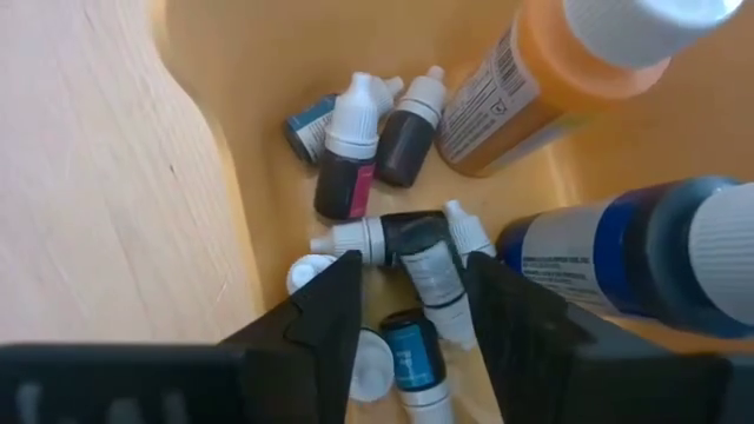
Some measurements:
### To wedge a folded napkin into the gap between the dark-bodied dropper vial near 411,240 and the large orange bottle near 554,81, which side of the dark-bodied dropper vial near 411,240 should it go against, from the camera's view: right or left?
right

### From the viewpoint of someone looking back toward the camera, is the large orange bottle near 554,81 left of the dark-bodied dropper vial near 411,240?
yes

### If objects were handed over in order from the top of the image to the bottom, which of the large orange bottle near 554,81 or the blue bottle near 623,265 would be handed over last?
the blue bottle

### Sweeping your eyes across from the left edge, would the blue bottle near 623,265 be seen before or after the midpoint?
after

